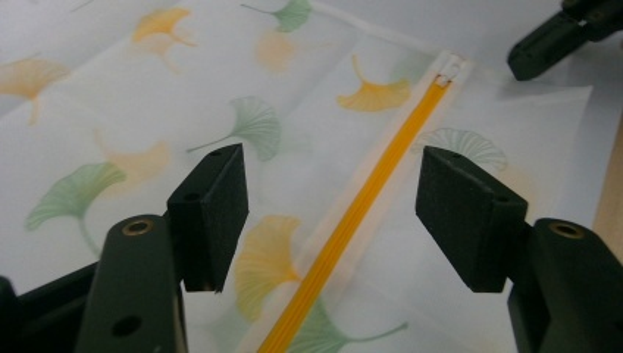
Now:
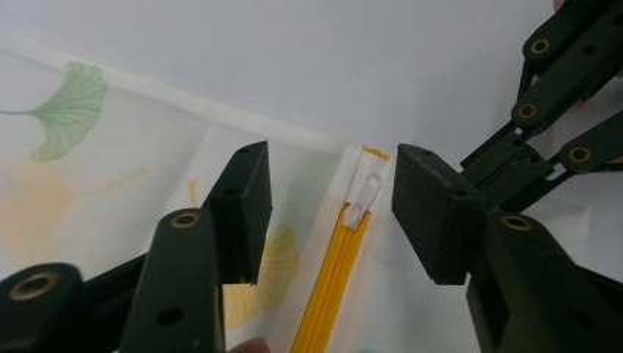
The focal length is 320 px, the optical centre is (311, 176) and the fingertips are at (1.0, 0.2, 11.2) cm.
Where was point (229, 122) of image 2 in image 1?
[375, 32]
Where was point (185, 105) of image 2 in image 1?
[352, 22]
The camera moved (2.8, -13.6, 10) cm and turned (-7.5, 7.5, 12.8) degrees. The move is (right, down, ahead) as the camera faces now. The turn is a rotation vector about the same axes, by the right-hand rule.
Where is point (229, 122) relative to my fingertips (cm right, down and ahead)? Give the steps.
Match in image 1: (375, 32)
Lens distortion: small
Without the rotation = (375, 32) rotated by (7.5, -7.5, -12.8) degrees = (296, -26)
Disparity in y = -26 - 122 = -148 px
Pixels from centre = -26 - 176 = -202 px
Depth = (focal length * move down - pixels from centre * move ahead) / disparity = (320 * (-13.6) - (-202) * 10) / (-148) = (-4352 - (-2020)) / (-148) = -2332 / (-148) = 15.8 cm
Right of the camera = (x - centre x) * depth / focal length = (229 - 311) * 15.8 / 320 = -4.0 cm
Down from the camera = (y - centre y) * depth / focal length = (122 - 176) * 15.8 / 320 = -2.7 cm
Offset = (right, down, depth) - fingertips = (-4.0, -2.7, 15.8) - (1.0, 0.2, 11.2) = (-5.0, -2.9, 4.6) cm
Would the fingertips close on that exact spot? no
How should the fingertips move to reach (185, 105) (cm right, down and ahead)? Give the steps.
Match in image 1: (352, 22)
Lens distortion: small
Without the rotation = (352, 22) rotated by (7.5, -7.5, -12.8) degrees = (269, -34)
Disparity in y = -34 - 105 = -139 px
Pixels from centre = -34 - 176 = -210 px
Depth = (focal length * move down - pixels from centre * move ahead) / disparity = (320 * (-13.6) - (-210) * 10) / (-139) = (-4352 - (-2100)) / (-139) = -2252 / (-139) = 16.2 cm
Right of the camera = (x - centre x) * depth / focal length = (185 - 311) * 16.2 / 320 = -6.4 cm
Down from the camera = (y - centre y) * depth / focal length = (105 - 176) * 16.2 / 320 = -3.6 cm
Offset = (right, down, depth) - fingertips = (-6.4, -3.6, 16.2) - (1.0, 0.2, 11.2) = (-7.4, -3.8, 5.0) cm
Would the fingertips close on that exact spot? no
